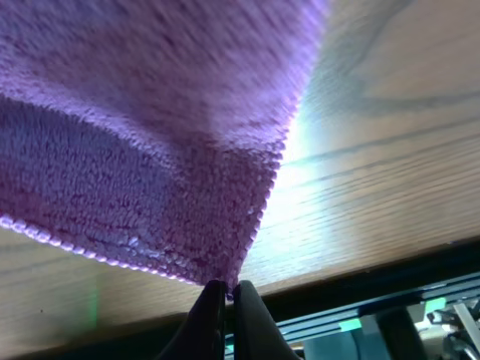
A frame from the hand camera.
[request] Using the camera on my hand, how far up or down is the purple cloth at 98,109 from where I point?
[reply] Up: 0.045 m
[request] Is the purple cloth at 98,109 left or right of the robot hand?
[reply] Left
[request] How far away does the purple cloth at 98,109 sit from the point where this was shot?
[reply] 0.111 m
